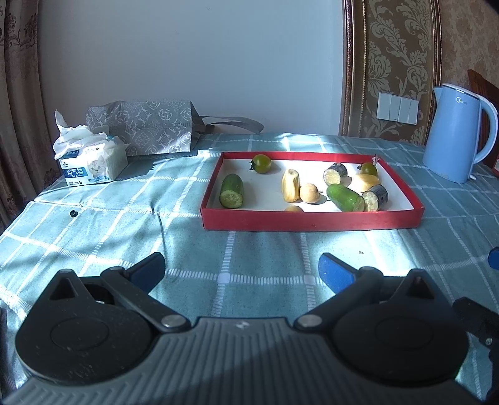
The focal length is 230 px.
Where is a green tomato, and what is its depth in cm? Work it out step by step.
Pixel: (260, 163)
Opposite edges: (251, 160), (270, 167)
Span in the image = √((270 − 251)² + (167 − 160)²) = 20 px
True span ≈ 3.5 cm
Depth = focal length × true span / span in the image = 230 × 3.5 / 20 = 40.2 cm
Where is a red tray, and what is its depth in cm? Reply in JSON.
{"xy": [404, 212], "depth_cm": 25.6}
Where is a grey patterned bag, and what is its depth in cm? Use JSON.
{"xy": [153, 127], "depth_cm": 49.4}
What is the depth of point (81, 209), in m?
0.34
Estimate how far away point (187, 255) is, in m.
0.26
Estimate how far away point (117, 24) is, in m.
0.59
